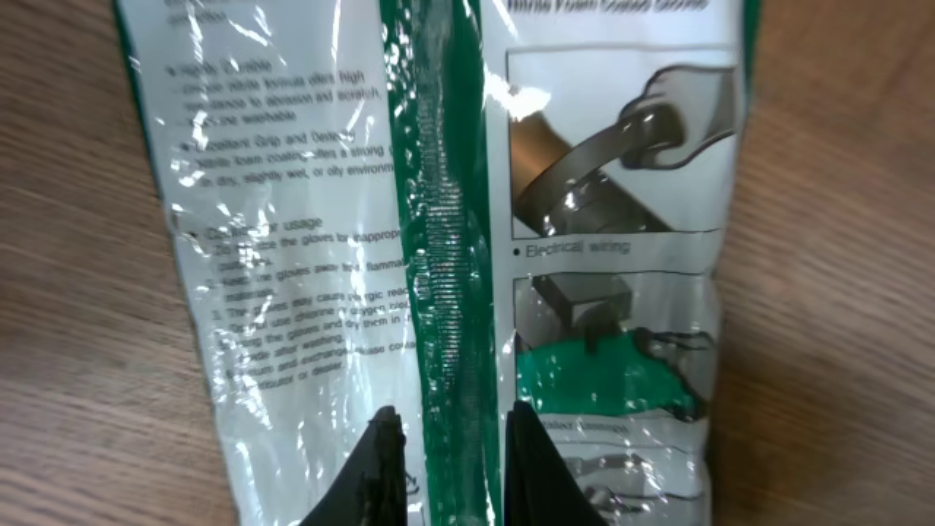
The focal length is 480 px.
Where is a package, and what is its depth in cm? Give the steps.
Location: (443, 162)
Edges: (177, 262), (715, 262)
Apparent span = 715 − 177 = 538 px
Real span ≈ 12.2 cm
Depth = focal length × real span ÷ apparent span = 480 × 12.2 ÷ 538 = 10.9 cm
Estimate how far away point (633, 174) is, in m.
0.10
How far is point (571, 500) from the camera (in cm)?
6.1
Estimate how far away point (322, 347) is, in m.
0.11
